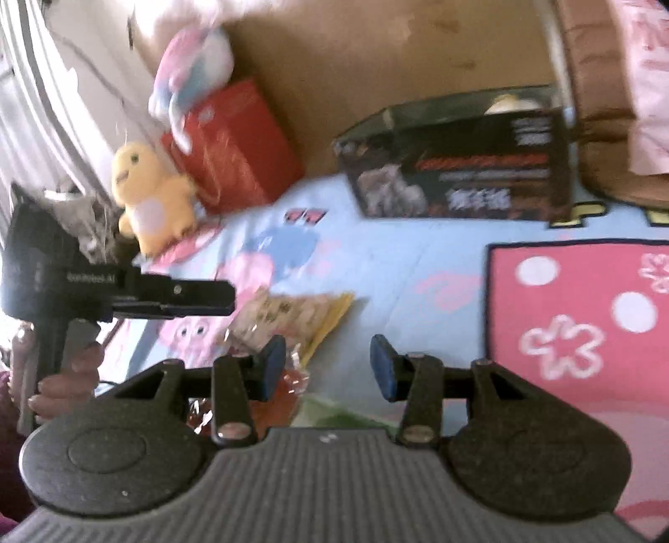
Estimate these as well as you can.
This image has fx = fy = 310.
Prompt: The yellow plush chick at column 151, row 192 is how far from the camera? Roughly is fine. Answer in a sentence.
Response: I'd say 0.49 m.

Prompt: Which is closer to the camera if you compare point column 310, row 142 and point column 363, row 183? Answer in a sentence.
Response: Point column 363, row 183 is nearer.

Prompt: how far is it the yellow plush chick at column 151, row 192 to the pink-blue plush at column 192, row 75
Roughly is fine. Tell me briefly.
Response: Close to 0.23 m.

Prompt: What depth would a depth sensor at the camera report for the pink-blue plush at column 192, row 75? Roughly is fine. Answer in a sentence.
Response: The depth is 0.36 m.

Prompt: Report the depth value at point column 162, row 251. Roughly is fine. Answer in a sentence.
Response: It's about 0.55 m away.

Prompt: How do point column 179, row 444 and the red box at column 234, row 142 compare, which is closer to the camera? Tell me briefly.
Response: Point column 179, row 444, by the look of it.

